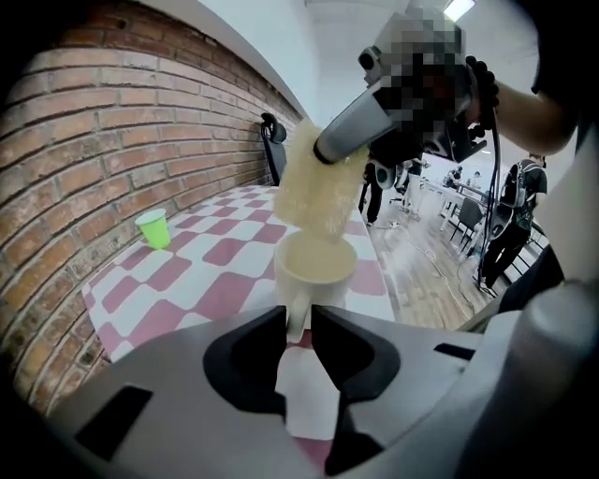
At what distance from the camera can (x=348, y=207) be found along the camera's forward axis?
117mm

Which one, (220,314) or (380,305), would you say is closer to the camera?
(220,314)

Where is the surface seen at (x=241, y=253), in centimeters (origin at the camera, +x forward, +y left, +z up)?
(27.1, 11.8, -2.9)

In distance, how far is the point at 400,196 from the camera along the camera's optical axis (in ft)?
11.187

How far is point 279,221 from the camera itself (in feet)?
1.306

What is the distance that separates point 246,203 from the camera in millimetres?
511

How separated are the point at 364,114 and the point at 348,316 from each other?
0.139 m

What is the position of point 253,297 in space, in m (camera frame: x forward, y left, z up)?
(0.190, 0.067, -0.086)

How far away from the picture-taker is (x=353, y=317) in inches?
3.31

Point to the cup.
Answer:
(318,270)

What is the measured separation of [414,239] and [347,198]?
8.232ft

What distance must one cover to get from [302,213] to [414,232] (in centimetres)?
281.0

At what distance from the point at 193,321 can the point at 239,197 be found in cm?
52.4

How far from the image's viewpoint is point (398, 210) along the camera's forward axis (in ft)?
9.923

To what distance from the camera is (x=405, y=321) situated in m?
0.863

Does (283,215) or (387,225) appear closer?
(283,215)

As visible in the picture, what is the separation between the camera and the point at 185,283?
193 mm

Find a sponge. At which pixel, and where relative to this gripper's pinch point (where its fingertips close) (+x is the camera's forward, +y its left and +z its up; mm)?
[314,187], offset (4, -5, 96)

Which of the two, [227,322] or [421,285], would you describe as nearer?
[227,322]
